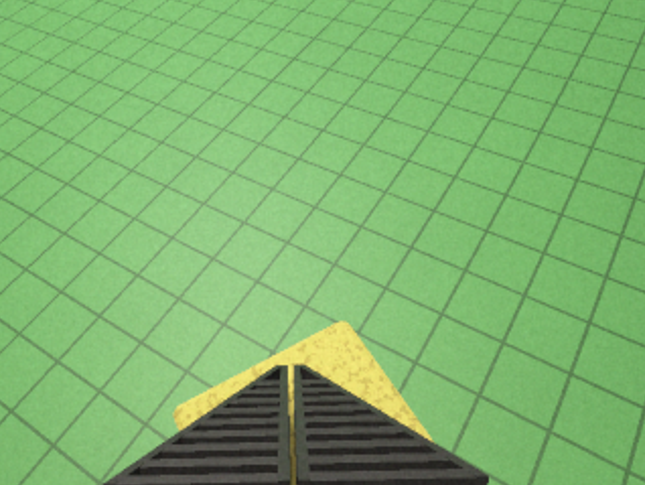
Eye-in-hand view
distance camera to the surface at (447, 445) (mm) = 169
distance from camera to the surface at (27, 382) (mm) = 181
true distance the surface at (631, 289) to the surface at (585, 465) (mm) = 82
